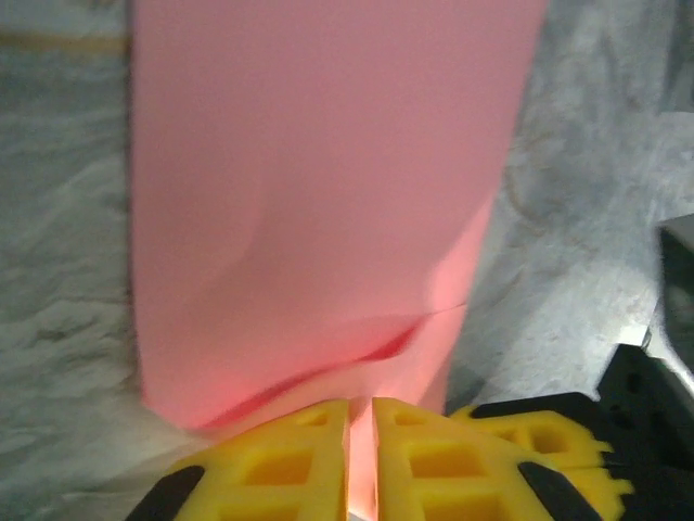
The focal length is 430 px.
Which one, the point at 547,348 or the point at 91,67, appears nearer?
the point at 91,67

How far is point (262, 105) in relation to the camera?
66mm

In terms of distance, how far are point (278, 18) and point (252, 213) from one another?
30 millimetres

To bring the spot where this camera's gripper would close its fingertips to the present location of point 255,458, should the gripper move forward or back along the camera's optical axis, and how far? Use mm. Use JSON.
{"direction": "back", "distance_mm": 23}

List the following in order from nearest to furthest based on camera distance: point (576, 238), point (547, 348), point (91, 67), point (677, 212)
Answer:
point (91, 67) → point (576, 238) → point (547, 348) → point (677, 212)

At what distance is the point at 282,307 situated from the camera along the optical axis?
0.266 ft

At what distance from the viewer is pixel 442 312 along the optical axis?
0.12 metres

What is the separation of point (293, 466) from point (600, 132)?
0.18 m

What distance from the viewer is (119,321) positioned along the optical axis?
60 millimetres

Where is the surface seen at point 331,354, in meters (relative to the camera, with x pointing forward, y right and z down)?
(0.095, -0.005, 0.021)

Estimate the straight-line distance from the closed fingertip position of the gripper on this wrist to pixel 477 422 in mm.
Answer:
60

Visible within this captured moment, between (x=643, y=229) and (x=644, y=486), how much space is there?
0.892ft

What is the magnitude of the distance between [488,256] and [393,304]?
0.05 m

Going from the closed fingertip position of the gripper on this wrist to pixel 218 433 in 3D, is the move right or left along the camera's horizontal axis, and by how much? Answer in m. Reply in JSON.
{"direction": "left", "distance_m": 0.026}

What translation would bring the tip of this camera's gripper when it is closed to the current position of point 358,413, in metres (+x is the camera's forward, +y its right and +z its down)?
(0.011, 0.000, 0.002)

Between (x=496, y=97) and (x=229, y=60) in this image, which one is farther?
(x=496, y=97)

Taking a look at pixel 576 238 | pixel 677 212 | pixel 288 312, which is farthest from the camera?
pixel 677 212

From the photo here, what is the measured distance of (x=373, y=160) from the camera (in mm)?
87

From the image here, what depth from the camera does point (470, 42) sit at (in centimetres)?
9.8

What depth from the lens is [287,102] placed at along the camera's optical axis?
0.07 m

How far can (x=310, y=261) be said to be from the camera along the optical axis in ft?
0.27

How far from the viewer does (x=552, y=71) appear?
13.3 centimetres

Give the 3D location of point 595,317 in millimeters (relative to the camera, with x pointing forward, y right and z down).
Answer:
(292, 169, 39)

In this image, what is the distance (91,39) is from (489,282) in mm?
129

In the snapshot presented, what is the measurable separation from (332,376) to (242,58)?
66mm

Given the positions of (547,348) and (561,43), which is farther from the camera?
(547,348)

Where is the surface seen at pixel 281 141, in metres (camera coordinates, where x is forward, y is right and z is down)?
(0.071, -0.012, -0.020)
